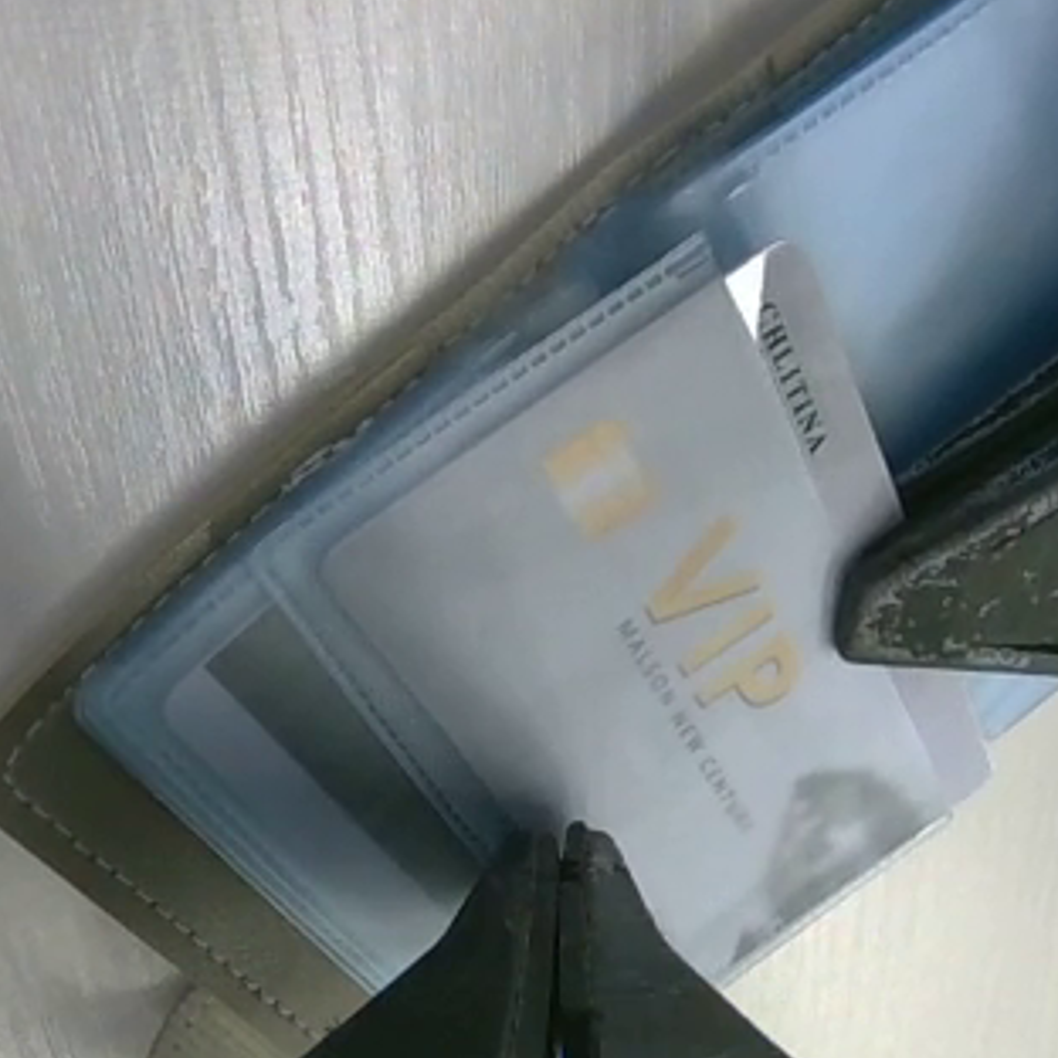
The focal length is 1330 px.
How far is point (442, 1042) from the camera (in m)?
0.086
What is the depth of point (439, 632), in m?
0.131
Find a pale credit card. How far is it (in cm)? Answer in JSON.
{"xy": [595, 591], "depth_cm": 13.7}
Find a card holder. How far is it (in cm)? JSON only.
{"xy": [45, 778], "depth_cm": 12.1}
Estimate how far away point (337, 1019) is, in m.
0.150
